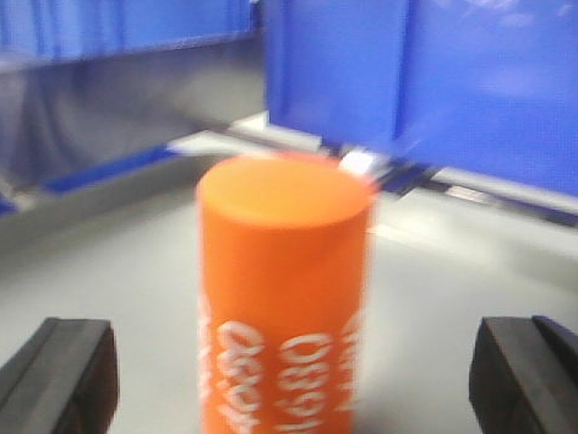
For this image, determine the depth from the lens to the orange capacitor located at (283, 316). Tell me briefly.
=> Approximately 14.9 centimeters.
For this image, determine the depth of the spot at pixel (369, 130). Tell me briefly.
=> Approximately 44.3 centimeters.
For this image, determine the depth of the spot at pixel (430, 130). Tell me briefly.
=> Approximately 41.5 centimeters.
